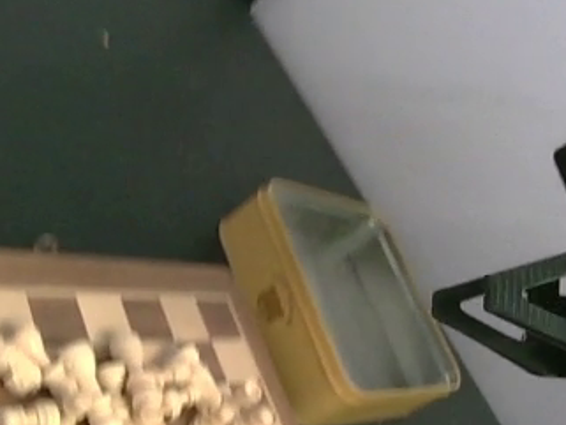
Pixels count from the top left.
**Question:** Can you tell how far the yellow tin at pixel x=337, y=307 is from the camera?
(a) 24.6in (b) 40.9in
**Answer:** a

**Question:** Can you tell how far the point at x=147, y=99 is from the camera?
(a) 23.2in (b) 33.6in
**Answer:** a

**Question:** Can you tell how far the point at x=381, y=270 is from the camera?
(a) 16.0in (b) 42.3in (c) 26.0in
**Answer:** c

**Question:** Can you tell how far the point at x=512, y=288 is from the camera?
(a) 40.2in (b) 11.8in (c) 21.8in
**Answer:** b

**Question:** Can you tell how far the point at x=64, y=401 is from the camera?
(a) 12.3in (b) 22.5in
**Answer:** a

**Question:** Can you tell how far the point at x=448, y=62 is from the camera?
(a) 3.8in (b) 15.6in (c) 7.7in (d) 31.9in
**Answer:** d

